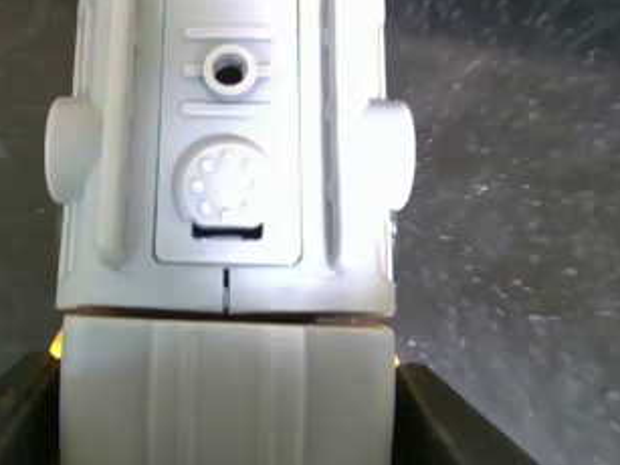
The range offset of the spot at pixel (449, 138) beyond the grey plastic robot toy near (227, 180) is 109 mm.
Going straight from the grey plastic robot toy near (227, 180) to the spot at pixel (15, 158) covers 106 mm.
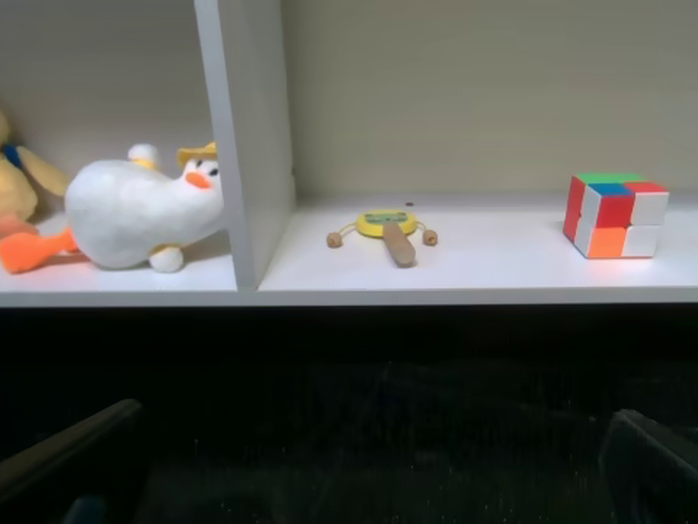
The range offset of the spot at pixel (201, 64) beyond the spot at pixel (154, 274) is 65 mm.
Going straight from the rattle near (387, 232) to the cube near (617, 216) covers 168 mm.
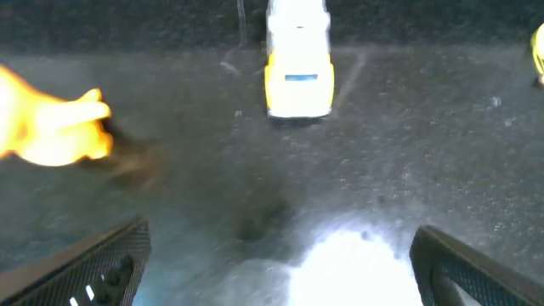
The range offset of the spot at pixel (172, 16) beyond the toy truck near (297, 71) is 88 mm.
Going straight from the toy truck near (297, 71) to the spot at pixel (351, 232) covers 150 mm.
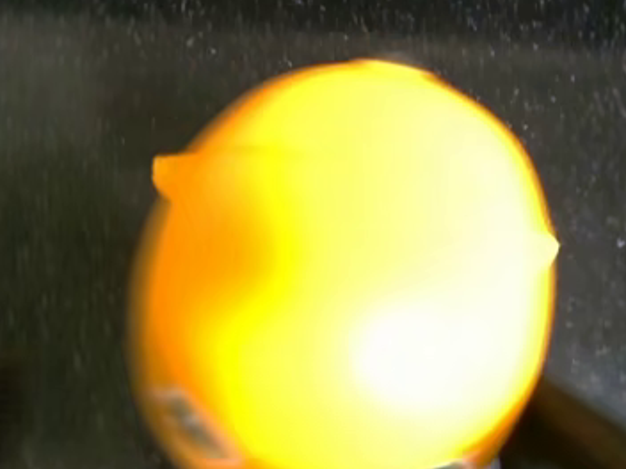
The range offset of the spot at pixel (301, 57) beyond the spot at pixel (9, 356) is 33 mm.
Going straight from the spot at pixel (210, 84) to the spot at pixel (9, 356) covers 124 mm.
